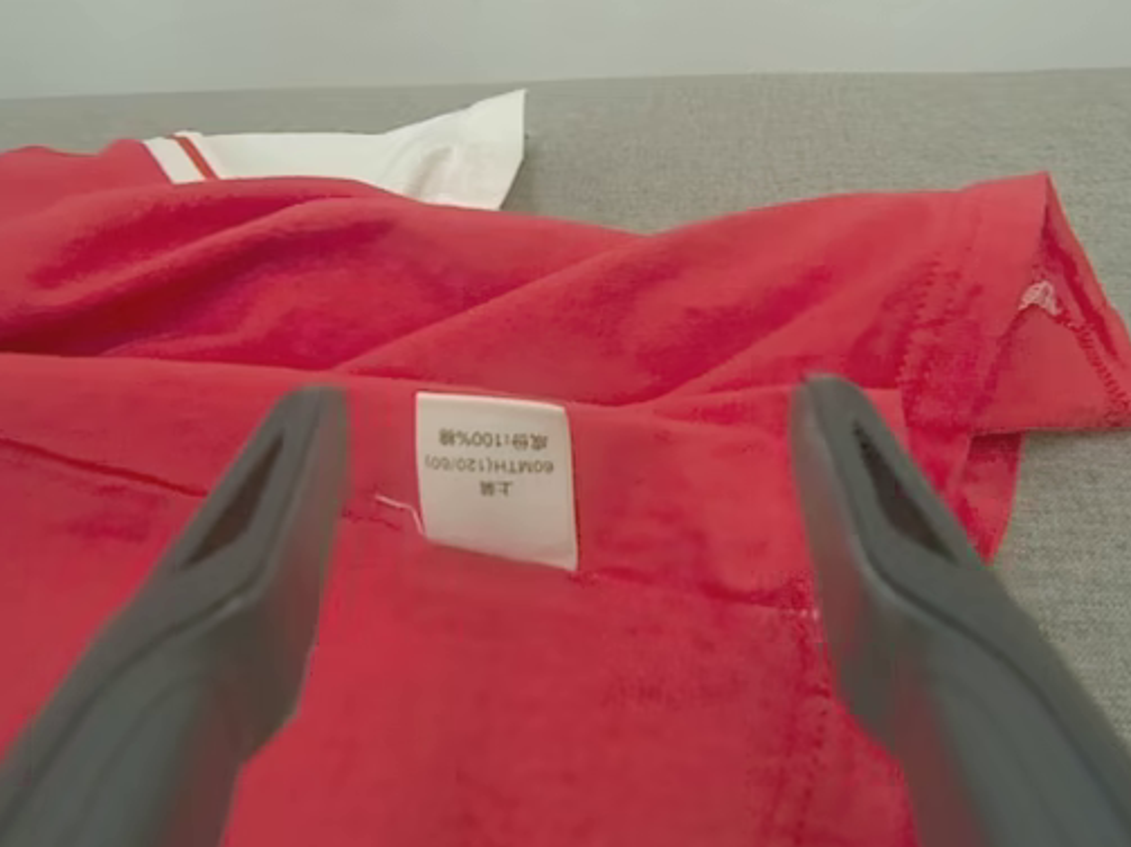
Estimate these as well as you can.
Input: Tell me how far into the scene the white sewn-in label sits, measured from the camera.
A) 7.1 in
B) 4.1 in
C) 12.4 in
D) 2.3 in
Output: A) 7.1 in
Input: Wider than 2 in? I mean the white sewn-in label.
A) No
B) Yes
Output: A) No
